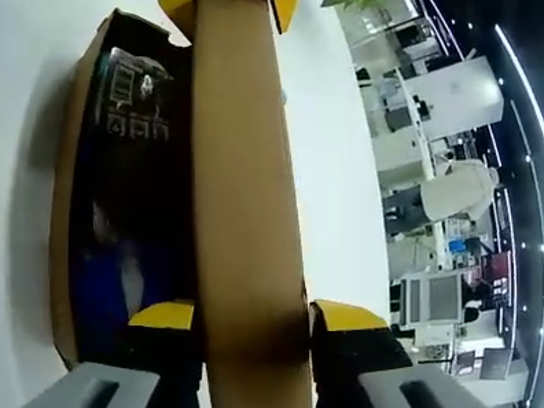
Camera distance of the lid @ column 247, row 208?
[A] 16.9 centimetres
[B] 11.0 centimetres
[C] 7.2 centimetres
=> [B] 11.0 centimetres
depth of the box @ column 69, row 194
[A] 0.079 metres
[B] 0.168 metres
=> [B] 0.168 metres
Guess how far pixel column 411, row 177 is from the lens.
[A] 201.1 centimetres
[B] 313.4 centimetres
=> [B] 313.4 centimetres
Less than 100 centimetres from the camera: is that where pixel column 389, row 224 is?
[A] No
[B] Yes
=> [A] No
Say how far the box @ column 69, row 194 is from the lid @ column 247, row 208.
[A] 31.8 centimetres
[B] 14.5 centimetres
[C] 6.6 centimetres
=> [B] 14.5 centimetres
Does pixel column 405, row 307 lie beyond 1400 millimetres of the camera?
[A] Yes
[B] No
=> [A] Yes
